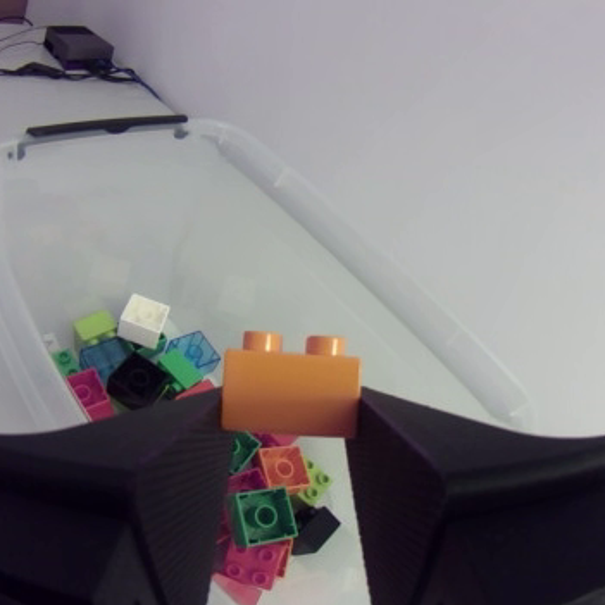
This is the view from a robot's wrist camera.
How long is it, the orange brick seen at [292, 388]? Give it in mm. 30 mm.
